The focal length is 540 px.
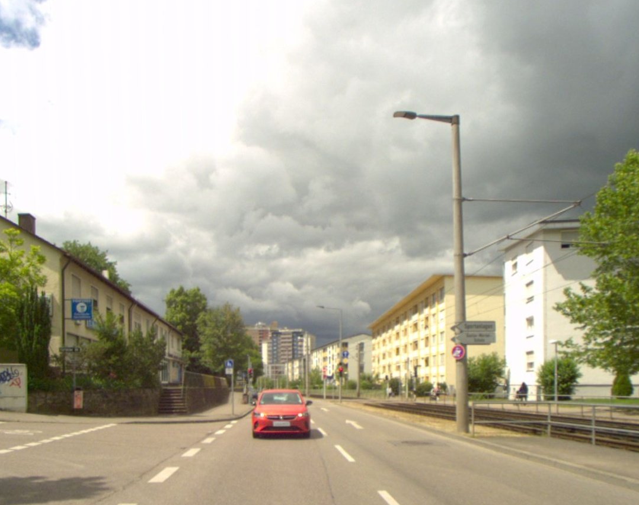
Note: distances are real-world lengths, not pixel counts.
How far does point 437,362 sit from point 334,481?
6056cm

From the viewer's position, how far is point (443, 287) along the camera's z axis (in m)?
67.2

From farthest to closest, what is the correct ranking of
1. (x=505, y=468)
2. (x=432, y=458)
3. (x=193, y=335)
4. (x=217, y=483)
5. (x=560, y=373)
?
(x=193, y=335), (x=560, y=373), (x=432, y=458), (x=505, y=468), (x=217, y=483)

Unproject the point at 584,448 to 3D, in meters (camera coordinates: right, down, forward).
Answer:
(6.29, 4.65, 12.63)

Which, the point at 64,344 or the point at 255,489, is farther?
the point at 64,344

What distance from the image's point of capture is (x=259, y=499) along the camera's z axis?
7156 mm

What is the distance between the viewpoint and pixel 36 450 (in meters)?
11.3

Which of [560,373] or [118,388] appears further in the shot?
[560,373]

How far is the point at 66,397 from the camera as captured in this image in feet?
65.6

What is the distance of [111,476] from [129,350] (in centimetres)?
1513

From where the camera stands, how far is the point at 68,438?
540 inches

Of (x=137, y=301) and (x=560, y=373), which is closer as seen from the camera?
(x=560, y=373)

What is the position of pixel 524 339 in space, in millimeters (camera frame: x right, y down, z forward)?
(16033, 7009, 43573)

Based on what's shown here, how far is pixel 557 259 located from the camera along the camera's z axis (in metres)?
39.9

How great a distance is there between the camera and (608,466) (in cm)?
923

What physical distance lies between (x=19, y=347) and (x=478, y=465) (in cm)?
1718

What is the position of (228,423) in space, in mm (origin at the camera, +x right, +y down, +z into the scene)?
(-4045, 7416, 22561)

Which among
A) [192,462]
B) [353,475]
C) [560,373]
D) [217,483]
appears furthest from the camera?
[560,373]

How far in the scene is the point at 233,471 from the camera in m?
9.59

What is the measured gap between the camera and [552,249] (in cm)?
4011

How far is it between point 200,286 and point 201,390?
40.6m

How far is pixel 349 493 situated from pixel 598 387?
1406 inches

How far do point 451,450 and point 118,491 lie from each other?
8350 mm
